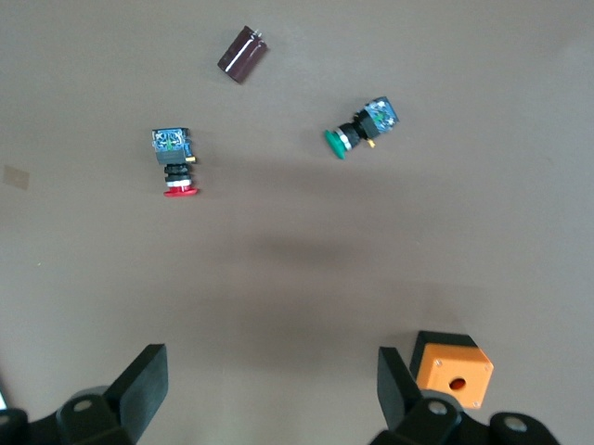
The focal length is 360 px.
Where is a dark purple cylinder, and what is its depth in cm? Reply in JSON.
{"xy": [248, 48], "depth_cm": 37.6}
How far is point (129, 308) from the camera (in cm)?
49.3
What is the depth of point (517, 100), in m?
0.41
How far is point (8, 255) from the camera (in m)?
0.47
